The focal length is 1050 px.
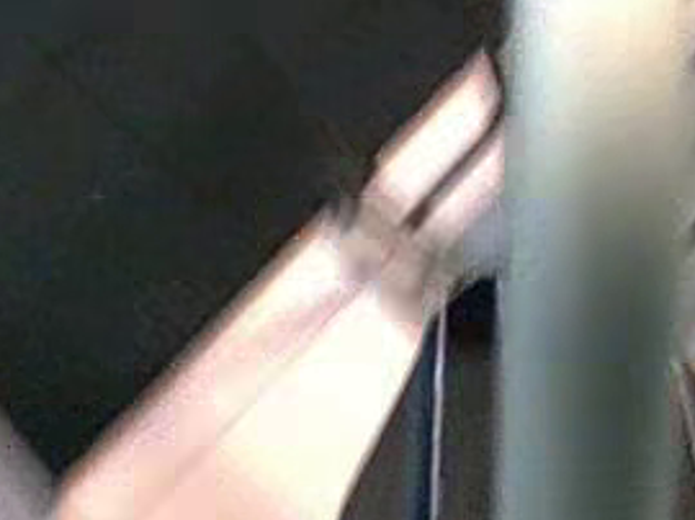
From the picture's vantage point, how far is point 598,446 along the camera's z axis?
69mm

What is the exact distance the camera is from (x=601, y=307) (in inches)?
2.56

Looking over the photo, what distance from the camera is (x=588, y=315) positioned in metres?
0.07

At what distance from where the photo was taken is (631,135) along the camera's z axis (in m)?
0.06

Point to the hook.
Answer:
(593, 55)
